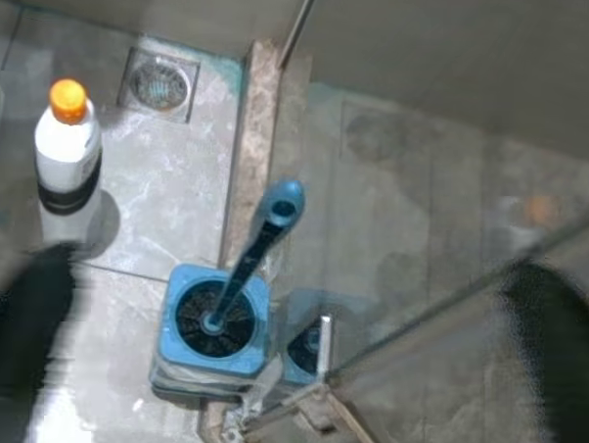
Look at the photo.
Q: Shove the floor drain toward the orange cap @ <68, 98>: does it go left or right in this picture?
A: left
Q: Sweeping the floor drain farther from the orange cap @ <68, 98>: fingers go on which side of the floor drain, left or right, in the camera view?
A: left
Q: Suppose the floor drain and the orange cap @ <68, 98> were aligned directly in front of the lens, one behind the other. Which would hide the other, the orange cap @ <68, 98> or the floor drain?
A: the orange cap
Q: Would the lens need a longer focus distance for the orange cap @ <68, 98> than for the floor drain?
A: no
